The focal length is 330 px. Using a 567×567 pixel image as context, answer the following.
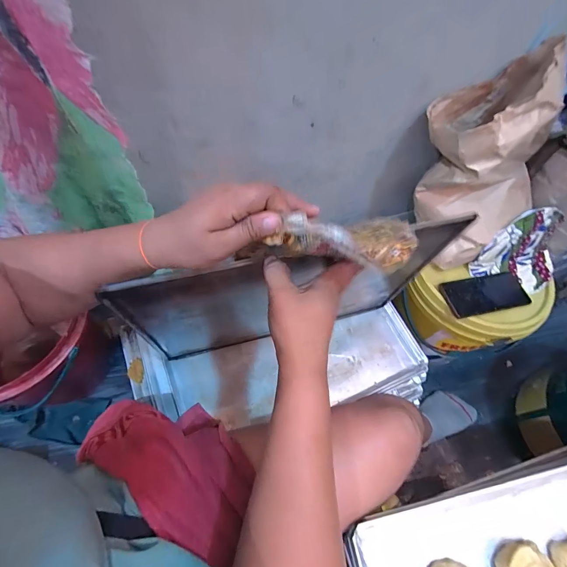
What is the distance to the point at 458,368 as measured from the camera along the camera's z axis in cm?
88.0

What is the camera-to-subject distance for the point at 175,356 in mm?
605

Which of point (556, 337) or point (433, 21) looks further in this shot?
point (556, 337)

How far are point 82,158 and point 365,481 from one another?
498mm

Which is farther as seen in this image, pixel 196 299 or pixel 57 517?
pixel 196 299

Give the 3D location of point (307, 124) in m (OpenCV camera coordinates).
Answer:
(0.034, -0.229, 0.470)

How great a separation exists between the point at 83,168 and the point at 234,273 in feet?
0.748

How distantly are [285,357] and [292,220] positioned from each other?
11.3cm

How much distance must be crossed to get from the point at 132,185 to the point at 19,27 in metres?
0.169

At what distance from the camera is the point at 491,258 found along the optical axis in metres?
0.638

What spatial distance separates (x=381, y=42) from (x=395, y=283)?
1.164 feet

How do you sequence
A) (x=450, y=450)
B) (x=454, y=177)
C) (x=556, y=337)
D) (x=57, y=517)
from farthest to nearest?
1. (x=556, y=337)
2. (x=450, y=450)
3. (x=454, y=177)
4. (x=57, y=517)

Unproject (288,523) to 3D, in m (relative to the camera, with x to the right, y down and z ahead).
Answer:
(0.004, 0.168, 0.228)

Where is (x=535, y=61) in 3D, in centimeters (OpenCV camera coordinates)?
(38.1, -33.6, 49.4)

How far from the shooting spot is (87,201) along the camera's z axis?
1.461ft

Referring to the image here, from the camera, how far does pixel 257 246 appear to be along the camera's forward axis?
12.27 inches

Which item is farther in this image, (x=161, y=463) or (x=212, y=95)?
(x=212, y=95)

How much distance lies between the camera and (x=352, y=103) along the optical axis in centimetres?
46.3

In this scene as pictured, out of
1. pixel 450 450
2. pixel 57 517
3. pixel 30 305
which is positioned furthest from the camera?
pixel 450 450

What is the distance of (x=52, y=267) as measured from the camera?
1.019ft

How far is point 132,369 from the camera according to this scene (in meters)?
0.646

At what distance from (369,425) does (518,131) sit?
44.4 centimetres

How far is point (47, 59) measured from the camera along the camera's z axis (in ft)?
0.935
